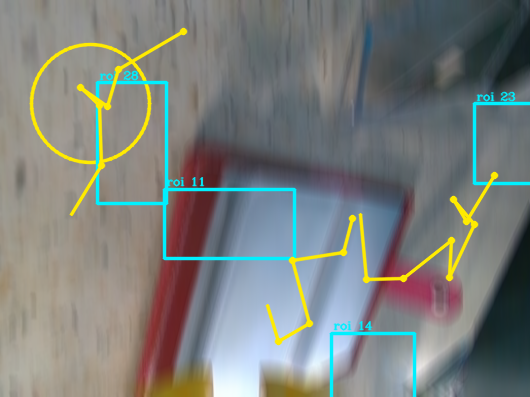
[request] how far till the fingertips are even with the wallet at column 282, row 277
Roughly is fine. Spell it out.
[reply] five centimetres
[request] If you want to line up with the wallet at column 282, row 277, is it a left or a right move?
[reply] right
